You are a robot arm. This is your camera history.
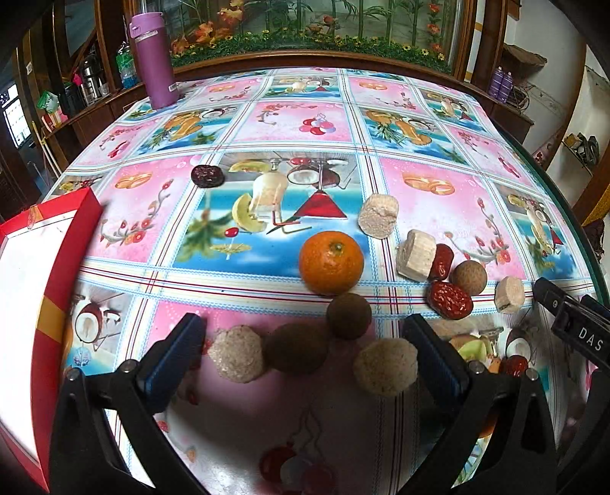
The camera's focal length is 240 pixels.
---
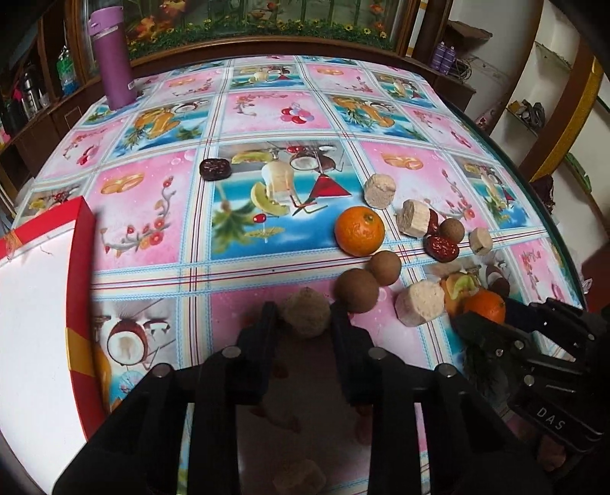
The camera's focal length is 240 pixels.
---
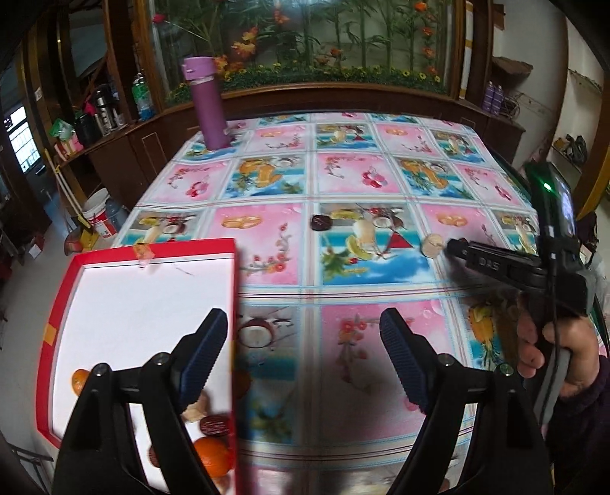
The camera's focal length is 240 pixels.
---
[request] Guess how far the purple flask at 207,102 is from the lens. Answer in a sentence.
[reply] The purple flask at 207,102 lies at roughly 0.378 m from the camera.
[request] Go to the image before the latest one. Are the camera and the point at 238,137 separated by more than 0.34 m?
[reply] nope
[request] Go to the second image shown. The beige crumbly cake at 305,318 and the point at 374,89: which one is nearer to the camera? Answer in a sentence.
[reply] When the beige crumbly cake at 305,318 and the point at 374,89 are compared by distance to the camera, the closer is the beige crumbly cake at 305,318.
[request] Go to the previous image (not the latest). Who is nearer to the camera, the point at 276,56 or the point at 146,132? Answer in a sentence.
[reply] Of the point at 276,56 and the point at 146,132, nearest the camera position is the point at 146,132.
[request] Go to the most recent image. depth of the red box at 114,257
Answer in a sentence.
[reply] In camera coordinates, the red box at 114,257 has a depth of 0.232 m.
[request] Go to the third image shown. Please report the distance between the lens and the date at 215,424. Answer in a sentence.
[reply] Seen from the camera, the date at 215,424 lies at a depth of 0.128 m.
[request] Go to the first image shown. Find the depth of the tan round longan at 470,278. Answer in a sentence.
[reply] The tan round longan at 470,278 is at a depth of 0.107 m.
